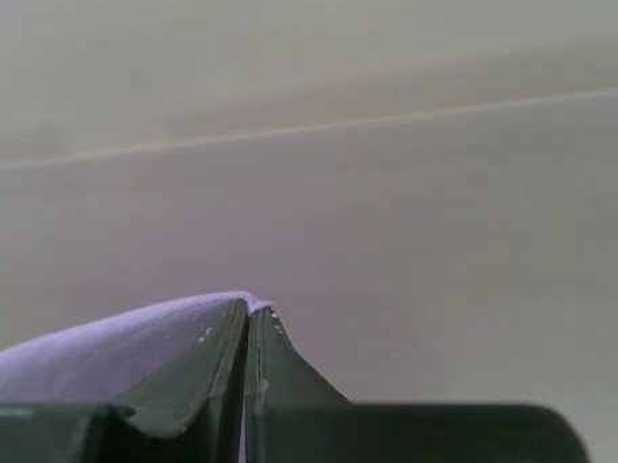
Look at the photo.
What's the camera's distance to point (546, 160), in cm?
It's roughly 41.4 centimeters from the lens.
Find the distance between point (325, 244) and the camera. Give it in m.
I'd estimate 0.512 meters.
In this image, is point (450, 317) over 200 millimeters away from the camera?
yes
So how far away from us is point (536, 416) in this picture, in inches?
About 1.4 inches.
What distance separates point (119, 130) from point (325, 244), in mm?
238 millimeters or so.
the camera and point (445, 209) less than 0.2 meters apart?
no
